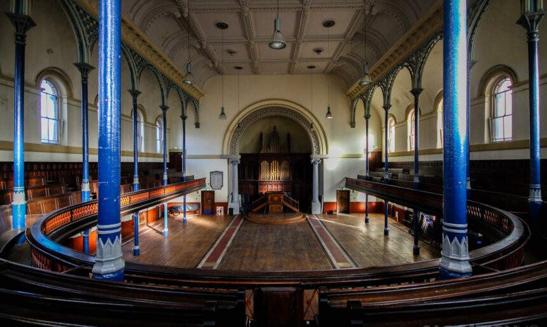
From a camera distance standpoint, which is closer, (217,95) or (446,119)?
(446,119)

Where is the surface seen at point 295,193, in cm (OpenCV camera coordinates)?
(178, 240, 2097)

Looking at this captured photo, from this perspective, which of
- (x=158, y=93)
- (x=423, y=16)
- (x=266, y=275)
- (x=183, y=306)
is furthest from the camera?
(x=158, y=93)

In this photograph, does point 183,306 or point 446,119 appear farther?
point 446,119

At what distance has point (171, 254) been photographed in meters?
10.8

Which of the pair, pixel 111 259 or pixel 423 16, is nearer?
pixel 111 259

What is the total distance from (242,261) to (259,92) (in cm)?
1260

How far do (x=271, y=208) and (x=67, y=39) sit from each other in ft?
46.0

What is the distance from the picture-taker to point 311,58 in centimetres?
1612

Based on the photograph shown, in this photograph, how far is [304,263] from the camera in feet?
32.1

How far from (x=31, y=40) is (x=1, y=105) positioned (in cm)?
260

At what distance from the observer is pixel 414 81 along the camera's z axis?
10602 mm

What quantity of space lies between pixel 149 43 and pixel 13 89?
503 centimetres

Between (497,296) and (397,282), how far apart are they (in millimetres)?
1147

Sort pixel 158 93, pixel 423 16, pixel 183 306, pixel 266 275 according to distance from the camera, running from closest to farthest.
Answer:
pixel 183 306 < pixel 266 275 < pixel 423 16 < pixel 158 93

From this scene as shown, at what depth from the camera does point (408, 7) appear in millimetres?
10000

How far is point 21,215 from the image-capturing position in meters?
5.68

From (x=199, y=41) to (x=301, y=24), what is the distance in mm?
5454

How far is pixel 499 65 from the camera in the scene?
9.48 metres

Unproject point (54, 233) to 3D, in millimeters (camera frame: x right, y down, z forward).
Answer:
(-4644, 1476, 5469)

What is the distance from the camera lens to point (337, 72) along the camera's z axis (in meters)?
18.2

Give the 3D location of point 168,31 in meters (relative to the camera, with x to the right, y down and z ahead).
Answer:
(-5.08, -6.37, 12.45)

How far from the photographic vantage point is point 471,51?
7.55 metres
